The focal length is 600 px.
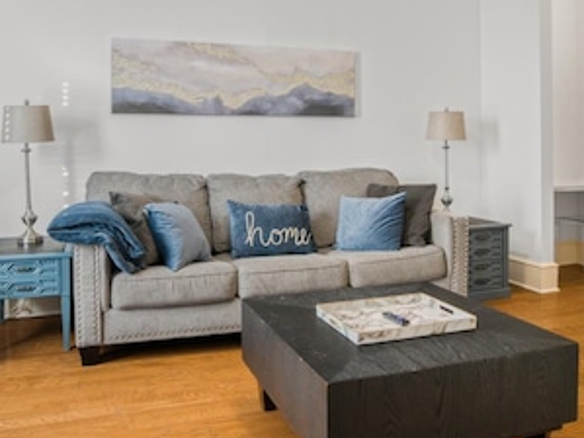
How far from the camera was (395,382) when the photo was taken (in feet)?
5.84

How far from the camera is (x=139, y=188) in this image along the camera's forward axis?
3.57 metres

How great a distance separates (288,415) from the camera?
201cm

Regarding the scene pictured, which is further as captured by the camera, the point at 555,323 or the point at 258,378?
the point at 555,323

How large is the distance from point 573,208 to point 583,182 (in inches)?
9.6

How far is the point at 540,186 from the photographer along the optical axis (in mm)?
4376

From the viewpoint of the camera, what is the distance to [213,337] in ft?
11.7

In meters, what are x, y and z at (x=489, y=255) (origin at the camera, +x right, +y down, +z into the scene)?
(1.35, 0.23, 4.23)

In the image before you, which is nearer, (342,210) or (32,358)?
(32,358)

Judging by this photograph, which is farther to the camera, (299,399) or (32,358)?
(32,358)

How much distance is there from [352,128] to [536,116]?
1.32 m

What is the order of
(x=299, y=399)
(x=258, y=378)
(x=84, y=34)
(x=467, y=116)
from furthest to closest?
(x=467, y=116)
(x=84, y=34)
(x=258, y=378)
(x=299, y=399)

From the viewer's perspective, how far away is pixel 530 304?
13.5 feet

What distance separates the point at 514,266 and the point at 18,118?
3599mm

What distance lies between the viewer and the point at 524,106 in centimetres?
444

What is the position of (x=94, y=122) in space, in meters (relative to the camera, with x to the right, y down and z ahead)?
(-1.29, -0.64, 3.79)

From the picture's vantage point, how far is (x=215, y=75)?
3.99 metres

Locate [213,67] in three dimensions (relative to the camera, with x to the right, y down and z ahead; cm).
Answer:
(-54, -105, 398)

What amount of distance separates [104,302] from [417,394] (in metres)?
1.81

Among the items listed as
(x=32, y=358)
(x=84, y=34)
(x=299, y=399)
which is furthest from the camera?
(x=84, y=34)

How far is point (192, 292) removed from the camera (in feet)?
10.3

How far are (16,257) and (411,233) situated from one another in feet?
7.56

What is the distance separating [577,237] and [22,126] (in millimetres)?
4500
